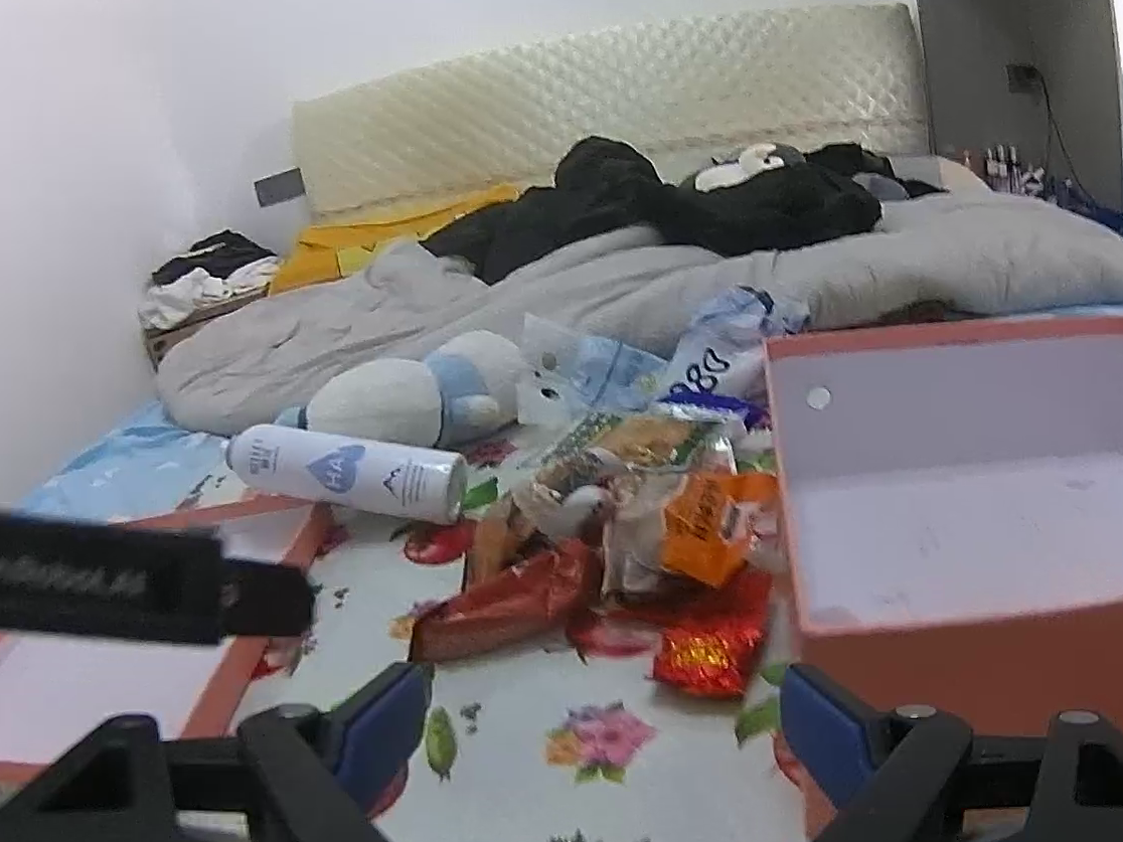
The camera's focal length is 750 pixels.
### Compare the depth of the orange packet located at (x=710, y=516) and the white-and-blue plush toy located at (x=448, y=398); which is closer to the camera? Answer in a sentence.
Between the orange packet located at (x=710, y=516) and the white-and-blue plush toy located at (x=448, y=398), the one that comes first in depth is the orange packet.

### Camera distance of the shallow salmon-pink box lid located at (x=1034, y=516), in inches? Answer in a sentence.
The z-distance from the camera to the shallow salmon-pink box lid located at (x=1034, y=516) is 18.4 in.

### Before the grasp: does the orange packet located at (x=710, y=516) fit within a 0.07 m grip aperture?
Yes.

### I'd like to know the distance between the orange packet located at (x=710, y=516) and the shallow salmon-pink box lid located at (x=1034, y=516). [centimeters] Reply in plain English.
Straight-line distance, the orange packet located at (x=710, y=516) to the shallow salmon-pink box lid located at (x=1034, y=516): 24.3 cm.

